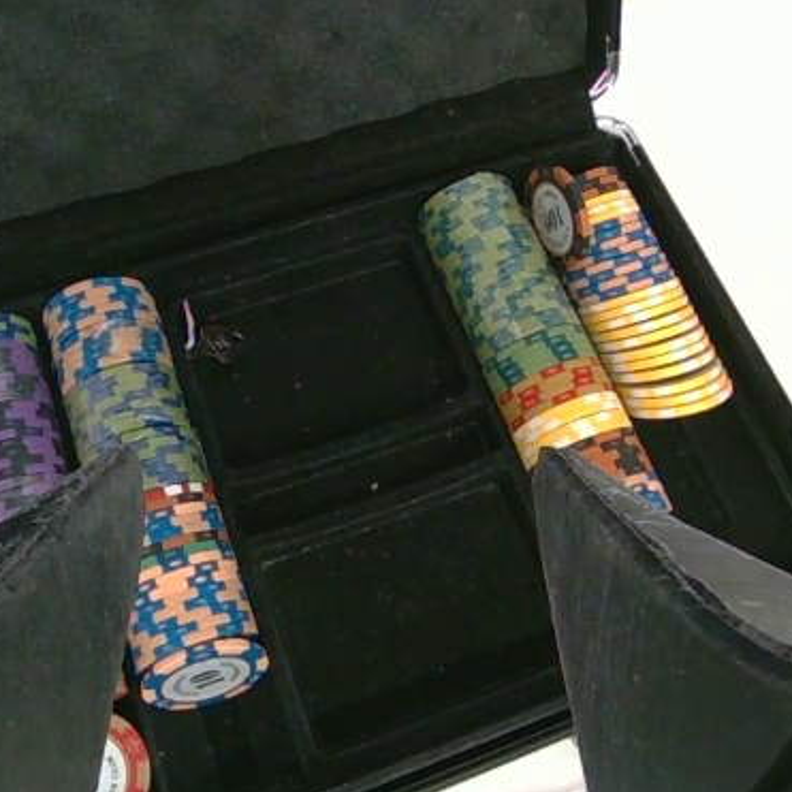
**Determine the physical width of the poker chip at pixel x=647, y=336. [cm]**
Around 3.6 centimeters, I'd say.

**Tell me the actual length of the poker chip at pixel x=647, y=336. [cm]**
That's around 9.8 centimeters.

